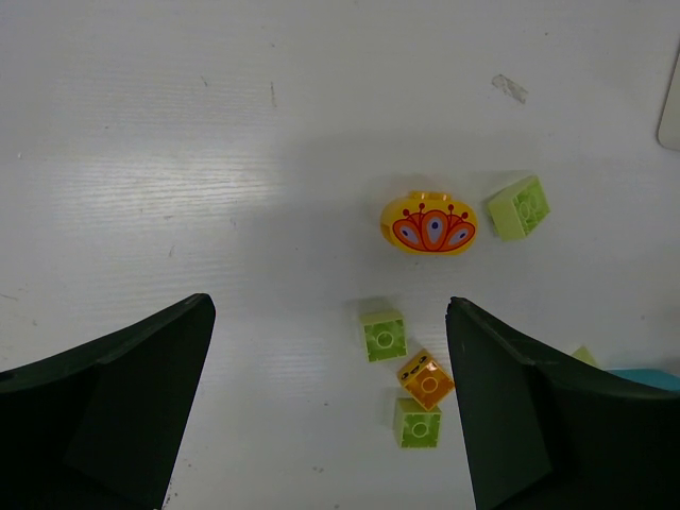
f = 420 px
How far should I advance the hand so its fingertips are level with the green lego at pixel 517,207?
13.4cm
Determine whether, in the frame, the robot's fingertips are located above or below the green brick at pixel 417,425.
above
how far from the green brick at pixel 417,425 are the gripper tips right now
22.0cm
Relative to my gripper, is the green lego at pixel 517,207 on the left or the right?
right
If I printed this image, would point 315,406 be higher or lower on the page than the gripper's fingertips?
lower
